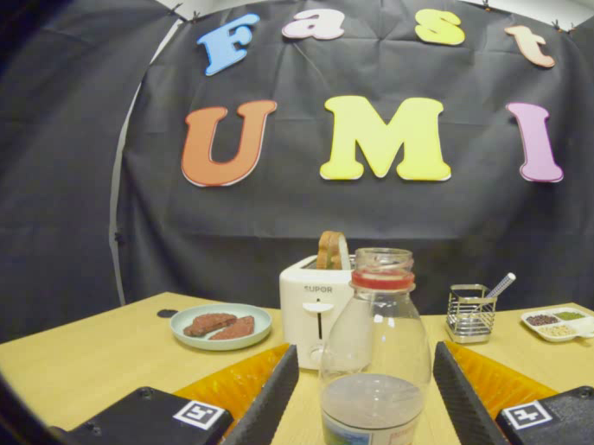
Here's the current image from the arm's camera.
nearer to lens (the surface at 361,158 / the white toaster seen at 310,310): the white toaster seen at 310,310
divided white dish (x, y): 564,324
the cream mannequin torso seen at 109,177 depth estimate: not visible
